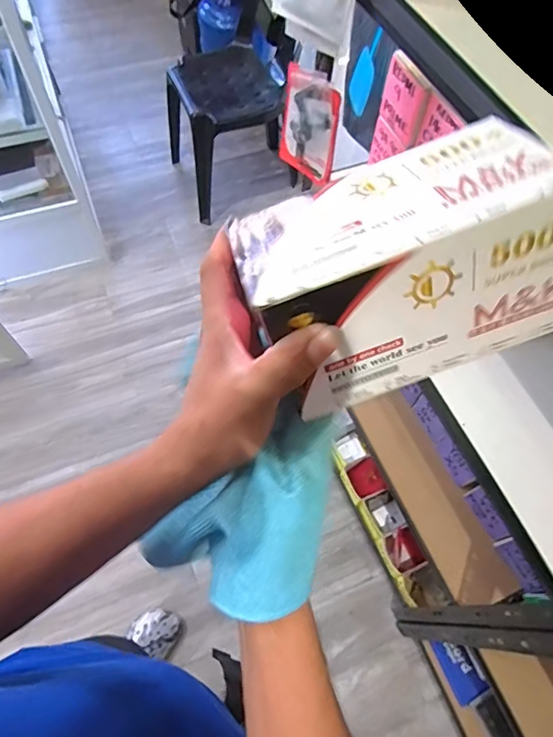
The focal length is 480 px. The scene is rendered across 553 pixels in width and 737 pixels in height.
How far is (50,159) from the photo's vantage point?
1478 mm

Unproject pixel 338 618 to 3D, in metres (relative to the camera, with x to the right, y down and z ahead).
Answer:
(0.166, 0.667, 1.286)

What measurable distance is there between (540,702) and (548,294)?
1030mm

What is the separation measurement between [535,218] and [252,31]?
1817 millimetres

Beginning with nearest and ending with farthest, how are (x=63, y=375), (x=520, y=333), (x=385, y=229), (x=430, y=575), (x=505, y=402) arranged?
1. (x=385, y=229)
2. (x=520, y=333)
3. (x=505, y=402)
4. (x=430, y=575)
5. (x=63, y=375)

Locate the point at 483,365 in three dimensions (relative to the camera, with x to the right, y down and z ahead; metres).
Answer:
(0.280, -0.004, 0.651)

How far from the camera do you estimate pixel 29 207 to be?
1438 mm

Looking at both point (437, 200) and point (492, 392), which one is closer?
point (437, 200)

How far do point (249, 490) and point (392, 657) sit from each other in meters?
1.198

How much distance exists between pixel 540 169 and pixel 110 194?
1.962 meters

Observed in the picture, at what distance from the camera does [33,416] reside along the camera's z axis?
4.926 feet

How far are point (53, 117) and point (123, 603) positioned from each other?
1489 millimetres

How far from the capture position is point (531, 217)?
9.21 inches

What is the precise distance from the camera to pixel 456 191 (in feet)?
0.823

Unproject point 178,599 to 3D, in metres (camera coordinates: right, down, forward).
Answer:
(-0.256, 0.607, 1.266)

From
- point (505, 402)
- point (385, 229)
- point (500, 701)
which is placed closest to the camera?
point (385, 229)

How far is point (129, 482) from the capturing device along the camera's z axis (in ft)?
0.982

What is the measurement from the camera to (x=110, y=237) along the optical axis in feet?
5.964

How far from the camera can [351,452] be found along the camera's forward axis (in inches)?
50.87

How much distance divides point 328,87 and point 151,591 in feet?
4.023

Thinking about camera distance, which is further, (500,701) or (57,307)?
(57,307)

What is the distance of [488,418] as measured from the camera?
2.124 feet

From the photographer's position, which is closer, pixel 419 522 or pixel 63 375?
pixel 419 522
